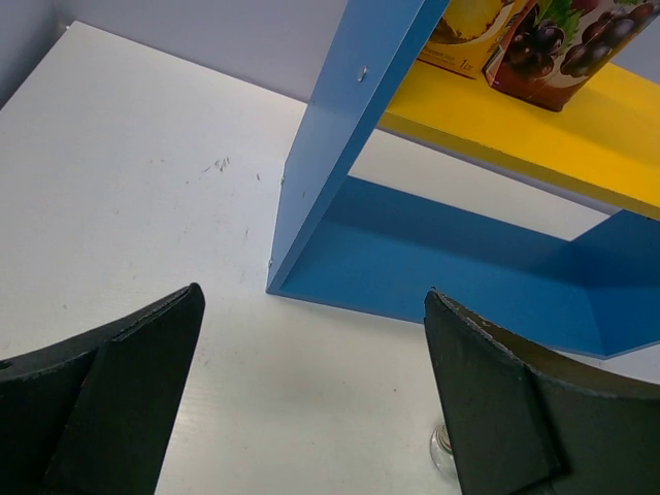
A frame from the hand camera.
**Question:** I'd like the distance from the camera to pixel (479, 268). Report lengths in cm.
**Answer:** The depth is 58 cm.

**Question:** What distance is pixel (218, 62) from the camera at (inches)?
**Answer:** The camera is 24 in from pixel (218, 62).

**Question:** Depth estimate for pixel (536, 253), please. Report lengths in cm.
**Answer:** It's 64 cm away.

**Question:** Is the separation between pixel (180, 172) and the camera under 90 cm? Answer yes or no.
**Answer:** Yes.

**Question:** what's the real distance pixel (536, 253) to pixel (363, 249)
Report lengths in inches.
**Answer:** I get 12 in.

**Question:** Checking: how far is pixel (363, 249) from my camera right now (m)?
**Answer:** It's about 0.52 m away.

